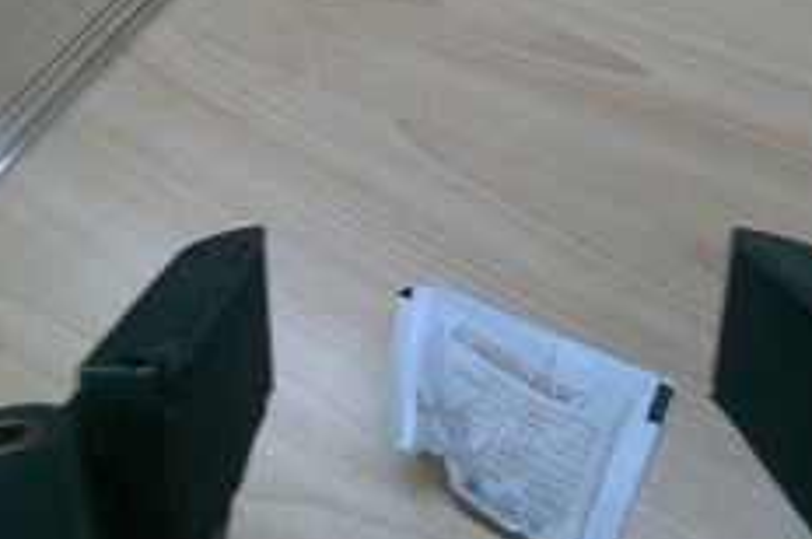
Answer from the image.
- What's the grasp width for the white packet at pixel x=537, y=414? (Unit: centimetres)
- 5.9 centimetres
